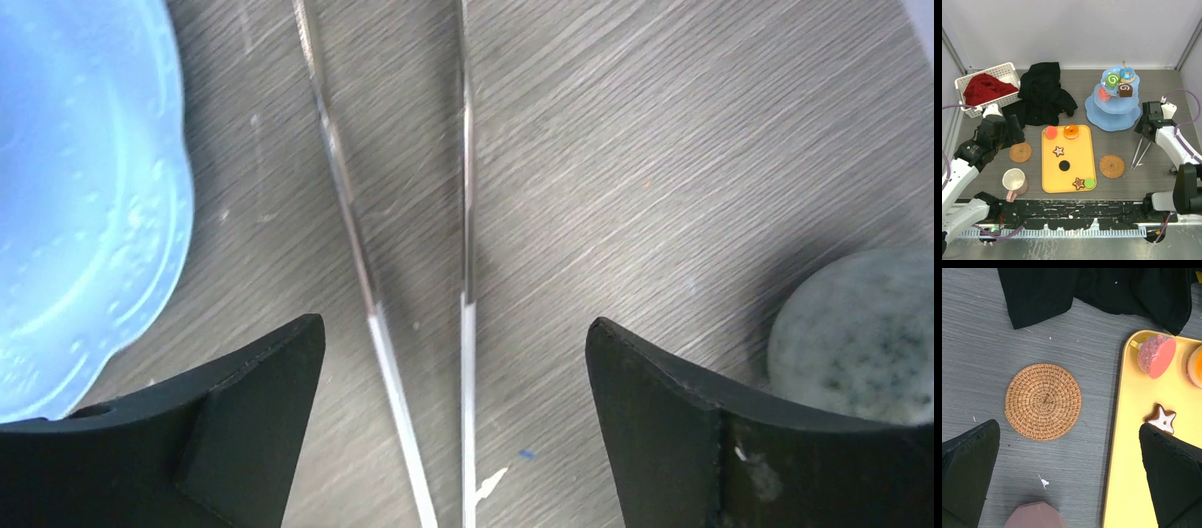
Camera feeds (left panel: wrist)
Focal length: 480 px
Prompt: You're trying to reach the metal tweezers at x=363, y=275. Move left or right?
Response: I'm going with left.

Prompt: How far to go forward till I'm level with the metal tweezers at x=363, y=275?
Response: About 52 mm along the axis.

